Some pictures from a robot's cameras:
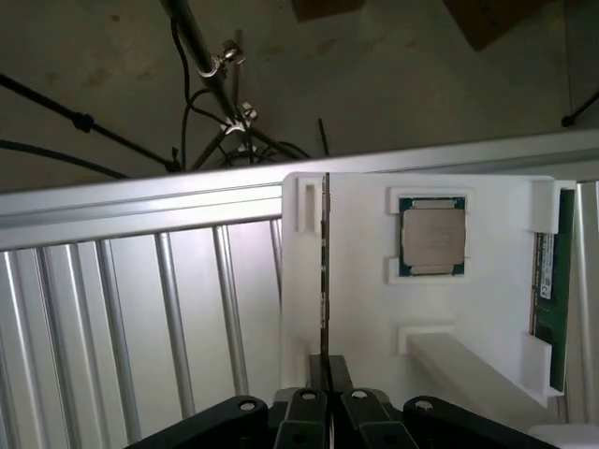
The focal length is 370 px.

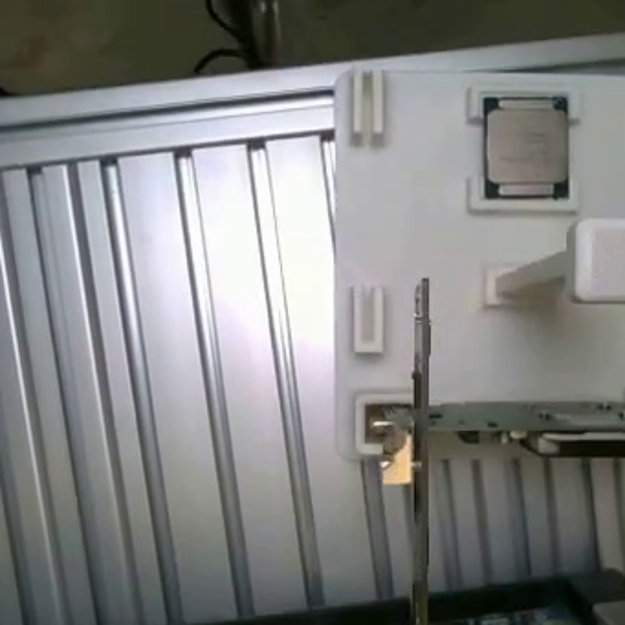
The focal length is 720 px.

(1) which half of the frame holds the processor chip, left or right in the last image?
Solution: right
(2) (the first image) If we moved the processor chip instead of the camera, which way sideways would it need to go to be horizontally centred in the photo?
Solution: left
